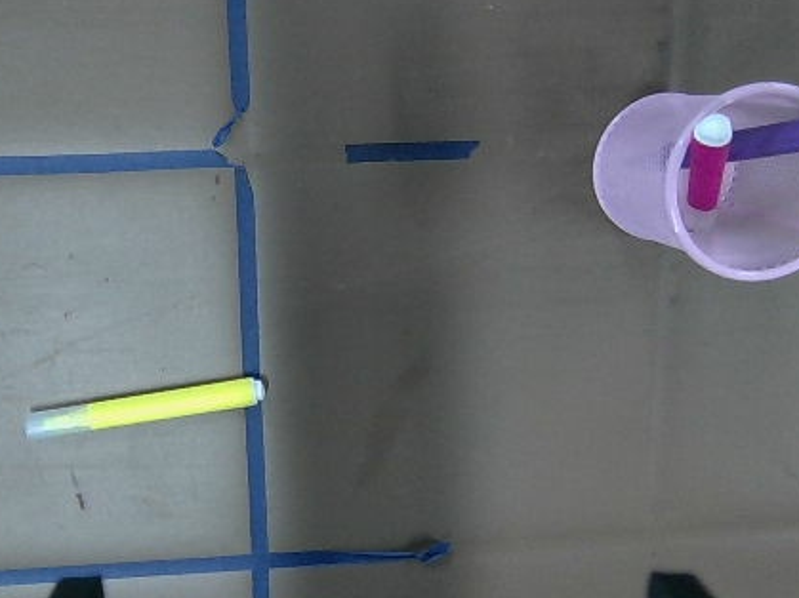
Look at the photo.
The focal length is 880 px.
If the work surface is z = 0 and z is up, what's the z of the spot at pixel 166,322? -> 0.0cm
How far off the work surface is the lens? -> 48.4cm
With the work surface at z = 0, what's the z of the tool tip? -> 33.8cm
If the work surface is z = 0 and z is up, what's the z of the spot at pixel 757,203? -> 3.6cm
